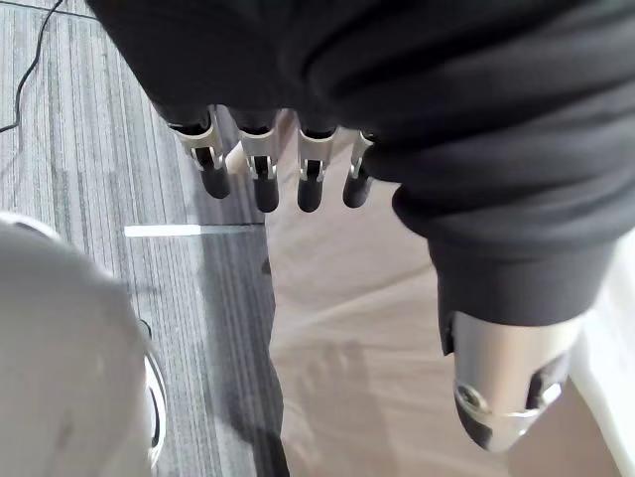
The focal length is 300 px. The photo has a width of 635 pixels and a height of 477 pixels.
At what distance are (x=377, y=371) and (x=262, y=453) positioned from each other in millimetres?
474

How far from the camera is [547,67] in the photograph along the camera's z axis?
0.149 ft

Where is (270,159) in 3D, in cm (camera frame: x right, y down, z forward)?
(-3.1, -5.0, 16.8)

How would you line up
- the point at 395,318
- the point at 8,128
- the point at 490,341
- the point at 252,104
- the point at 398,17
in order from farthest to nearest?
the point at 8,128 > the point at 395,318 > the point at 252,104 > the point at 490,341 > the point at 398,17

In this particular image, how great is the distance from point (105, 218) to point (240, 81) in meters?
0.690

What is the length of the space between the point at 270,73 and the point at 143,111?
79.7 centimetres

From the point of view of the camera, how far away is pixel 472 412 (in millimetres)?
81

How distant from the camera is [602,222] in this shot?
0.053 m

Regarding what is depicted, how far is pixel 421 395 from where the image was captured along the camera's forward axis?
0.879 feet

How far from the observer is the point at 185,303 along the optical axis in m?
0.636

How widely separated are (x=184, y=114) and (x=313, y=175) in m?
0.086

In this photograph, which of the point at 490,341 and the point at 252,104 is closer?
the point at 490,341

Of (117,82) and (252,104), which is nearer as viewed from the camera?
(252,104)

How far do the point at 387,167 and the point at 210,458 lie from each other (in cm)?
72.3

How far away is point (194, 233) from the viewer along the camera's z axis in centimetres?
67.7

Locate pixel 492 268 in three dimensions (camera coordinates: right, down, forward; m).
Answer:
(0.034, 0.004, 0.060)

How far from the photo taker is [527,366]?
0.220 ft

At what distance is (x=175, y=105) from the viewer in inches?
3.69

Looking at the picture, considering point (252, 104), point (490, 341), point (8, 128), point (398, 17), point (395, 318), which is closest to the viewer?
point (398, 17)

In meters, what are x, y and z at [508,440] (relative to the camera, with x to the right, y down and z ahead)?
(0.050, 0.053, 0.082)

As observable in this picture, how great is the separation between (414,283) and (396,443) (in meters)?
0.157

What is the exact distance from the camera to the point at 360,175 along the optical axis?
0.502ft

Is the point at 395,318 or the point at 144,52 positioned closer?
the point at 144,52
